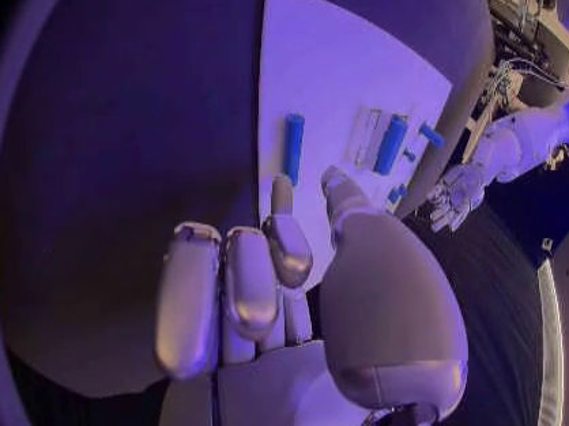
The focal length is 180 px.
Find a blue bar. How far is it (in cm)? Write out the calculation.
Location: (396, 132)
Opposite edges: (379, 173), (401, 119)
Size in the image = √((401 - 379)² + (173 - 119)²) = 58 px
Physical size ≈ 6.3 cm
Distance from the camera = focal length × physical size / size in the image = 180 × 6.3 / 58 = 19.6 cm
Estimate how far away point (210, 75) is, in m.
0.086
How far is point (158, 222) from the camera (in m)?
0.117
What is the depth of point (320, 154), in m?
0.183
